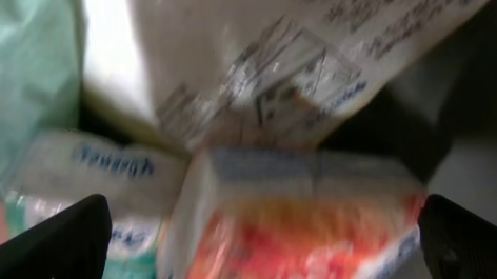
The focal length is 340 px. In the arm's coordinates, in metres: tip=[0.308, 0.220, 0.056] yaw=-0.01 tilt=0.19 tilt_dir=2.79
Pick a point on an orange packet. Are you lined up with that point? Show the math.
Orange packet: pixel (302, 214)
Going straight down, the gripper lands at: (258, 215)
Error right in the picture ≈ 0.012 m
Error up in the picture ≈ 0.009 m
Picture right, in the arm's axes = (cos(yaw), sin(yaw)) = (cos(-0.01), sin(-0.01)) = (1.000, -0.010)
Picture up, in the arm's axes = (-sin(yaw), cos(yaw)) = (0.010, 1.000)
Move = error right × picture right + error up × picture up = 0.012 × (1.000, -0.010) + 0.009 × (0.010, 1.000) = (0.012, 0.009) m
Target = tip + move = (0.308, 0.220) + (0.012, 0.009) = (0.320, 0.229) m
Distance to move = √(0.012² + 0.009²) = 0.015 m
Lined up (within 0.02 m)? 0.015 < 0.02, so yes
